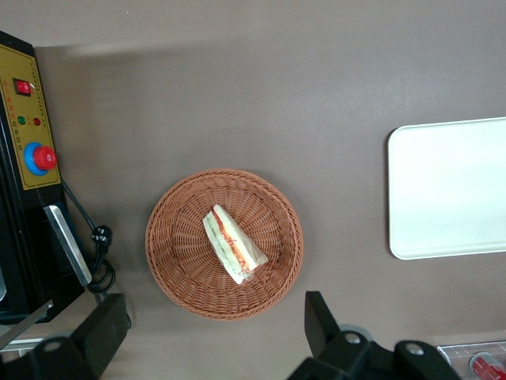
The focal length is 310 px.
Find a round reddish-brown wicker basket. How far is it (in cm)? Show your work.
Pixel: (181, 269)
Edges: (150, 269), (298, 219)
Size in the image = √((298 − 150)² + (269 − 219)²) = 156 px
Physical size ≈ 29.3 cm
Distance = focal length × physical size ÷ size in the image = 310 × 29.3 ÷ 156 = 58.2 cm
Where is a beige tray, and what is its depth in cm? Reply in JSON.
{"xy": [443, 190], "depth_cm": 60.2}
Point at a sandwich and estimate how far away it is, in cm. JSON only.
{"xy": [233, 246], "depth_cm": 52.5}
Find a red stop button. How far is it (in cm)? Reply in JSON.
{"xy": [35, 157], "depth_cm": 51.6}
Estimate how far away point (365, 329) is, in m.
0.65
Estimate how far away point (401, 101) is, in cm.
57.8
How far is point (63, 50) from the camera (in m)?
0.57
